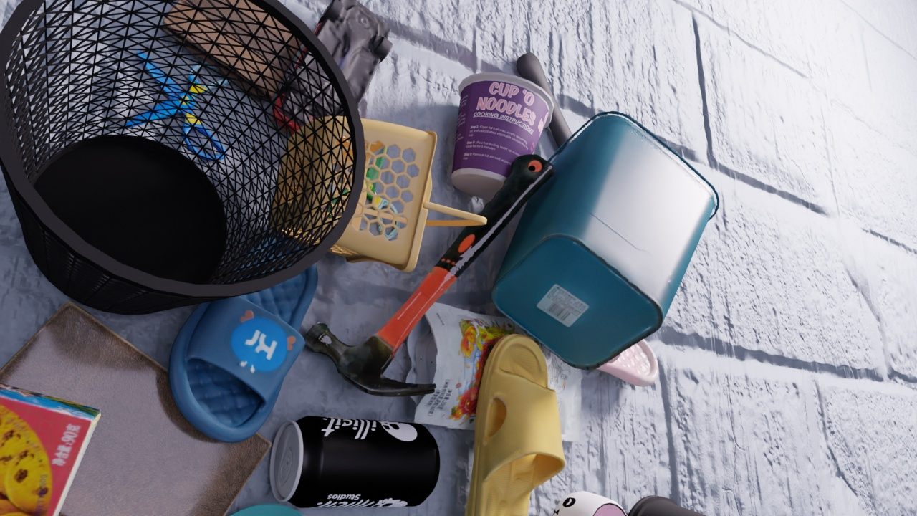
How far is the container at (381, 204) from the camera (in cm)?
62.7
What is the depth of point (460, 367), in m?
0.748
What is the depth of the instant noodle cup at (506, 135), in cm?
81.4
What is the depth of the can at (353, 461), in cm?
62.4
